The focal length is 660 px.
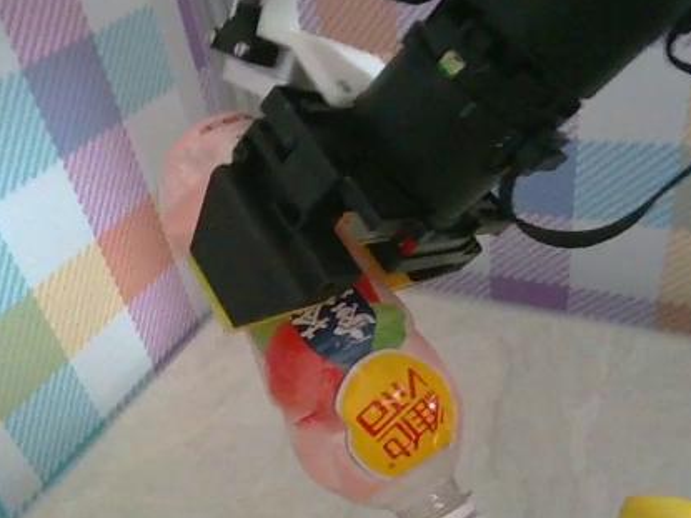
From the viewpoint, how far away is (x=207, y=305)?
2.665 ft

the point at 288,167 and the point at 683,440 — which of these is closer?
the point at 288,167

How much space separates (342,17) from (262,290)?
53.2 centimetres

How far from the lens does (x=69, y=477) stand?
599 millimetres

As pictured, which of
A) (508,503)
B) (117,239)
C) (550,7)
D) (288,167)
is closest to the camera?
(550,7)

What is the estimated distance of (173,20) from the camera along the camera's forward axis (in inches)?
27.38

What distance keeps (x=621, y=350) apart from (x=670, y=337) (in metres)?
0.05

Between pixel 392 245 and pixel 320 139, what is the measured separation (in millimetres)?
45

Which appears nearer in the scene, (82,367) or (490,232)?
(490,232)

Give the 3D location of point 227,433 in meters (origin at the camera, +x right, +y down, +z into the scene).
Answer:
(-0.114, 0.169, 0.619)

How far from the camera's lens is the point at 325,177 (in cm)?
20.5

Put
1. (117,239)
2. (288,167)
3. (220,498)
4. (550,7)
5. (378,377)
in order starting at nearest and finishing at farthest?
(550,7)
(288,167)
(378,377)
(220,498)
(117,239)

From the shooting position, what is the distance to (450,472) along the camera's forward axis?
24.2 centimetres

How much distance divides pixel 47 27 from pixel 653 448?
622 millimetres

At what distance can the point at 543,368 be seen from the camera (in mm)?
634

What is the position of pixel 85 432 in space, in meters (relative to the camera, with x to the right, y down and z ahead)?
(-0.272, 0.181, 0.655)

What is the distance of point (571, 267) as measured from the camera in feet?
2.41

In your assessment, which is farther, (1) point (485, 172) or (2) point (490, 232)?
(2) point (490, 232)

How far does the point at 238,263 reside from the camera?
0.757 ft

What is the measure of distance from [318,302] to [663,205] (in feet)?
1.75

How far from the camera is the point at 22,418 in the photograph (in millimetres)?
582

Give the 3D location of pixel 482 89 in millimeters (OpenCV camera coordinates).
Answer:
(40, -50, 200)

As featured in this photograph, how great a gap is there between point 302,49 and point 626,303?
1.940 feet
